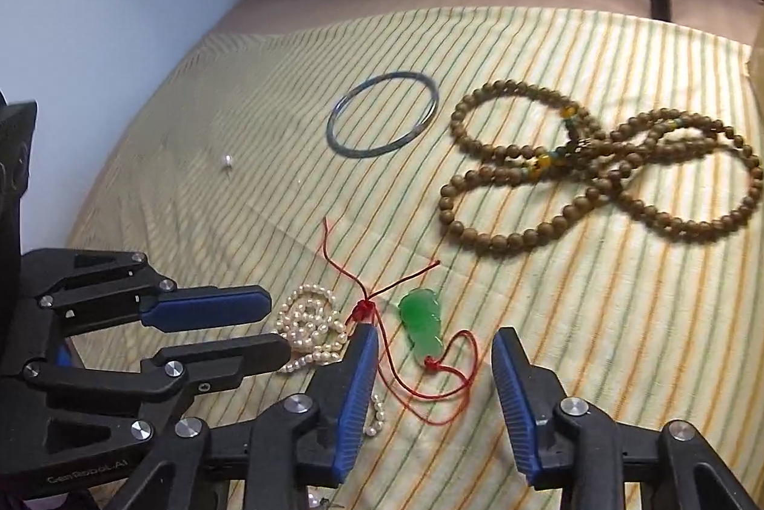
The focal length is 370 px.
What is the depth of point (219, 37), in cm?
36.8
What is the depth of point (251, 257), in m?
0.193
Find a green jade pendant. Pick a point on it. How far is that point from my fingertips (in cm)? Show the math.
Where the fingertips would meet: at (431, 339), depth ~ 12.9 cm
Green jade pendant: at (421, 321), depth ~ 14.7 cm
Ahead = object depth - fingertip depth = 14.7 - 12.9 = 1.8 cm
Right of the fingertips ~ -0.4 cm
Down from the fingertips ~ -0.2 cm
Straight-line distance = sqrt(ahead**2 + right**2 + down**2) = sqrt(1.8**2 + (-0.4)**2 + (-0.2)**2) = 1.9 cm
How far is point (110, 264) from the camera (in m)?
0.123
